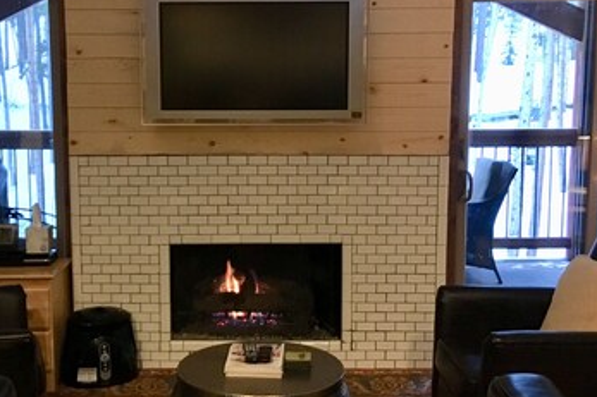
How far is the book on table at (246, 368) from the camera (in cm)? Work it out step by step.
Endpoints: (225, 360), (284, 361)
True size ≈ 22.0 cm
Apparent size = √((284 − 225)² + (361 − 360)²) = 59 px
Focal length ≈ 800 px
Distance from the camera = focal length × true size ÷ apparent size = 800 × 22.0 ÷ 59 = 298.3 cm
